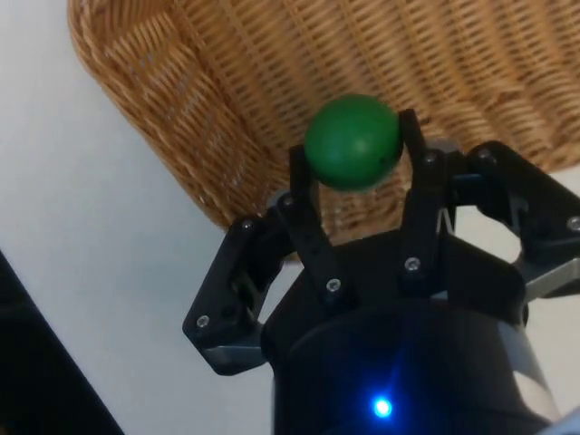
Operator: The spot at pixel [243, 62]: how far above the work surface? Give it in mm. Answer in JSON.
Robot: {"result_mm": 18}
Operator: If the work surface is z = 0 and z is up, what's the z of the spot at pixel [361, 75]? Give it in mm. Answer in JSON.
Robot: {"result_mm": 16}
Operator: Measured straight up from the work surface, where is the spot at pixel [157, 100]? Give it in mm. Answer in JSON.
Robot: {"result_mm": 61}
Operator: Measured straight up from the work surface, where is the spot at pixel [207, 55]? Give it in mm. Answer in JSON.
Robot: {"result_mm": 20}
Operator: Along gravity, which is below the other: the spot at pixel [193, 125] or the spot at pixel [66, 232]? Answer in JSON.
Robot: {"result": "spot at pixel [66, 232]"}
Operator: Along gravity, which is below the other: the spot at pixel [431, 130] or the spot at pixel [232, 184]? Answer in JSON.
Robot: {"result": "spot at pixel [431, 130]"}
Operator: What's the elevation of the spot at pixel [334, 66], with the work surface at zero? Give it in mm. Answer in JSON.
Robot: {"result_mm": 17}
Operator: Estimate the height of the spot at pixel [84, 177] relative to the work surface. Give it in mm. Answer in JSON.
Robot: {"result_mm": 0}
